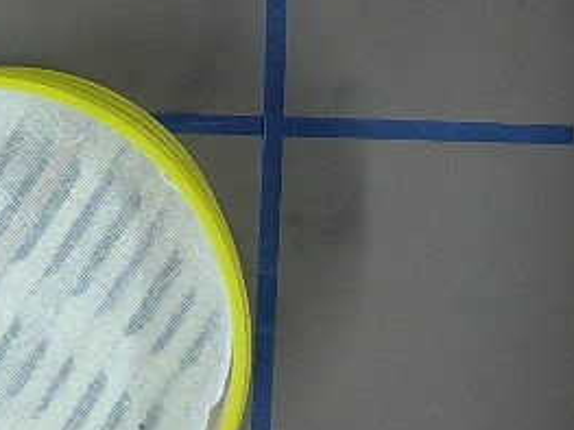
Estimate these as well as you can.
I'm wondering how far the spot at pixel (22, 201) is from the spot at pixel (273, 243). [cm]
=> 14.5 cm
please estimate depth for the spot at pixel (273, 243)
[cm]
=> 51.8 cm
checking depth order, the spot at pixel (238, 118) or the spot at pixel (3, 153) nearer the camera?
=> The spot at pixel (3, 153)
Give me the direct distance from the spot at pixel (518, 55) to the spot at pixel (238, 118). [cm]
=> 14.6 cm
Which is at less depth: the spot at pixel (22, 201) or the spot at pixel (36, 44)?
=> The spot at pixel (22, 201)
